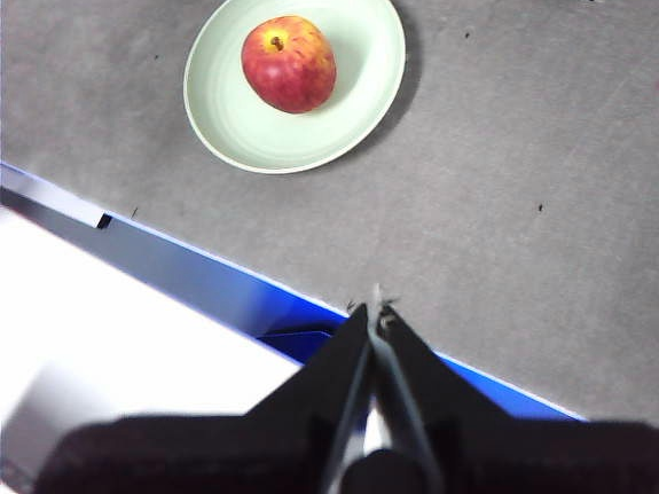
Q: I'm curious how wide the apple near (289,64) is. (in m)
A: 0.070 metres
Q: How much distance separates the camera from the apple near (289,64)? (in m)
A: 0.393 metres
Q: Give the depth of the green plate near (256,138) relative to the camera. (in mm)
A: 454 millimetres
